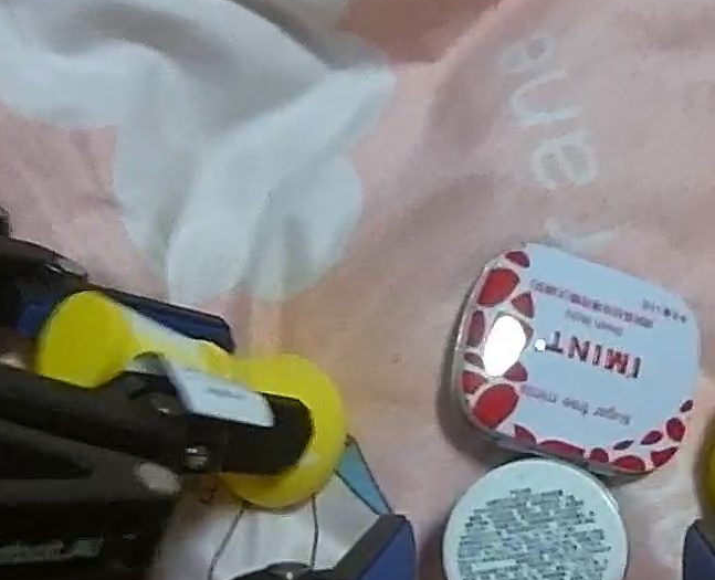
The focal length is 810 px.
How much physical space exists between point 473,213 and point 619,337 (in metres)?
0.048

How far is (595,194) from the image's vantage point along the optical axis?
20.7cm

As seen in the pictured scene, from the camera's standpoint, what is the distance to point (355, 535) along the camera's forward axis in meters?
0.194

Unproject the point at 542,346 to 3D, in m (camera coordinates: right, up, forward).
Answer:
(0.042, -0.013, 0.185)

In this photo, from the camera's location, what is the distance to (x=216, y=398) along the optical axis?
0.525 feet

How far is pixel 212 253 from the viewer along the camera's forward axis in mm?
219

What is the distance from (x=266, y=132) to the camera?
0.760ft

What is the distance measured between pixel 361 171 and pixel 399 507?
86 millimetres

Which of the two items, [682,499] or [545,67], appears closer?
[682,499]

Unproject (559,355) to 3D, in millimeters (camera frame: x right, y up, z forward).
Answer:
(46, -15, 185)

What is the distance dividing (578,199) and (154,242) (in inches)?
4.29

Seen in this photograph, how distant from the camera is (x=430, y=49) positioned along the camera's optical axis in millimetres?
229

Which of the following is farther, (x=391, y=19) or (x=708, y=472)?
(x=391, y=19)

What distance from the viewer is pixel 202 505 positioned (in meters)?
0.198

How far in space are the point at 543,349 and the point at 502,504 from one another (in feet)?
0.124

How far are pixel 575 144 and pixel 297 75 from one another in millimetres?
80

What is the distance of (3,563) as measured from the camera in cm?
9.8

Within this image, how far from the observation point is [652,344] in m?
0.189

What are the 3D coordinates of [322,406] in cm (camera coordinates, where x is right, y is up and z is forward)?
(-0.8, -2.6, 18.8)
